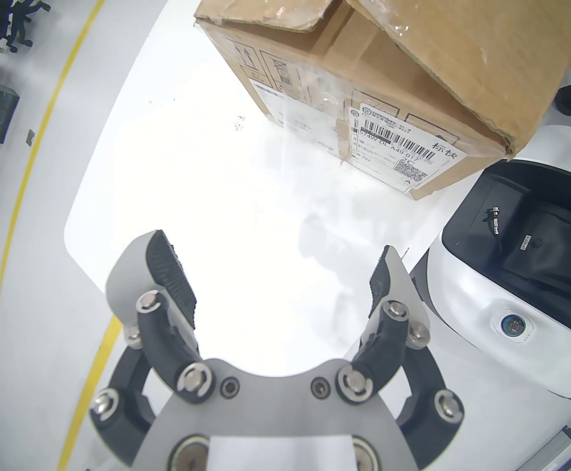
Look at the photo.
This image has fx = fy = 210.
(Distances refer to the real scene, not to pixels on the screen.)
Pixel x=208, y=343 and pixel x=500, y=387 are 1068 millimetres apart.
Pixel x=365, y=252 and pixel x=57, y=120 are 2276 millimetres apart.
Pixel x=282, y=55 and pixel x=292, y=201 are 178 millimetres apart.
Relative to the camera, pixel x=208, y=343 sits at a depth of 344 millimetres.
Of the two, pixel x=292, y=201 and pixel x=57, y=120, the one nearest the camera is pixel x=292, y=201.
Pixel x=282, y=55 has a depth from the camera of 142 millimetres.
